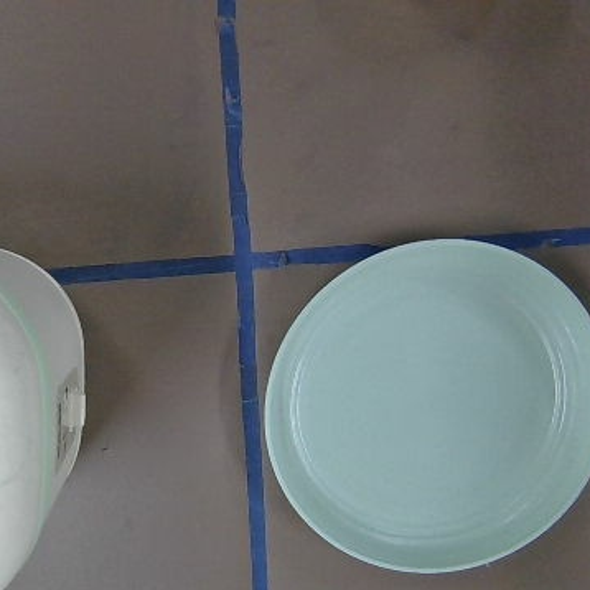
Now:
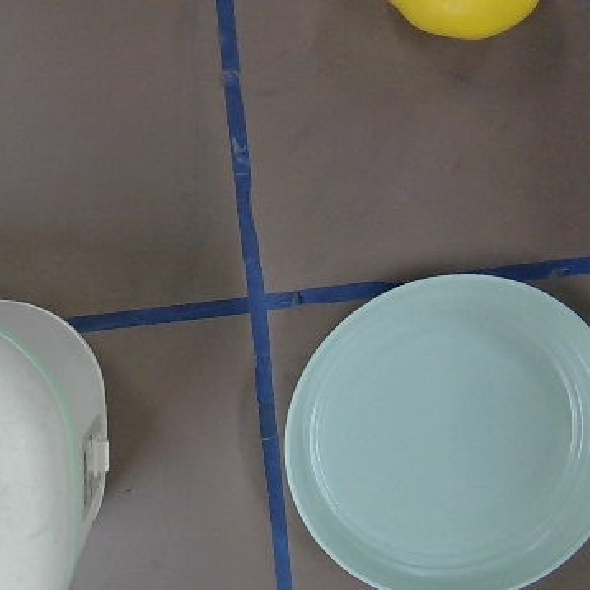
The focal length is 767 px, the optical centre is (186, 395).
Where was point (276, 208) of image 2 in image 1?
[266, 164]
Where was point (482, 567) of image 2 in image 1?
[457, 538]
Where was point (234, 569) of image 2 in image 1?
[209, 532]
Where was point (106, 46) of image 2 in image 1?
out of view
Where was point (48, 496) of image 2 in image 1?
[19, 444]
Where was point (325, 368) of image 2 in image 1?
[309, 330]
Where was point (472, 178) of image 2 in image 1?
[467, 142]
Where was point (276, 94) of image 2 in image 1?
[271, 45]
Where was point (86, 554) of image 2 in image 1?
[59, 512]
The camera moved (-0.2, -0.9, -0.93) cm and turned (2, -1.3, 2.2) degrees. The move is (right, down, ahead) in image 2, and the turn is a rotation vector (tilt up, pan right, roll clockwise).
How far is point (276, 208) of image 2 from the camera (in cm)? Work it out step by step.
Same point in image 1: (266, 164)
Lens distortion: small
With the camera's turn undone = (266, 164) rotated by (-2, 1.3, -2.2) degrees = (274, 189)
Shift in y = 189 - 208 = -19 px
Pixels from centre = 189 - 395 = -206 px
Depth = (focal length * move down - pixels from centre * move ahead) / shift = (767 * (-0.9) - (-206) * (-0.93)) / (-19) = (-690.3 - 191.58) / (-19) = -881.88 / (-19) = 46.4 cm
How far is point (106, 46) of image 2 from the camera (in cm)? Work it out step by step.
Same point in image 1: out of view, so can't triangulate
Estimated depth: about 44.8 cm
